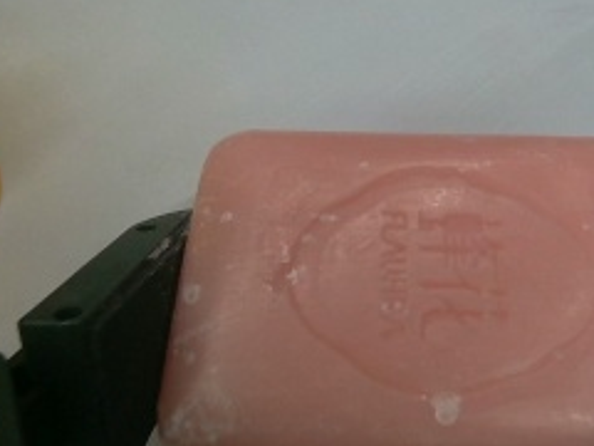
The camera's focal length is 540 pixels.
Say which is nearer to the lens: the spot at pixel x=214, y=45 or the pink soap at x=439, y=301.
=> pink soap at x=439, y=301
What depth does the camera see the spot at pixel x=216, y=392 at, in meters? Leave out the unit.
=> 0.070
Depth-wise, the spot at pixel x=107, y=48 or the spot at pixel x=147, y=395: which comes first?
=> spot at pixel x=147, y=395
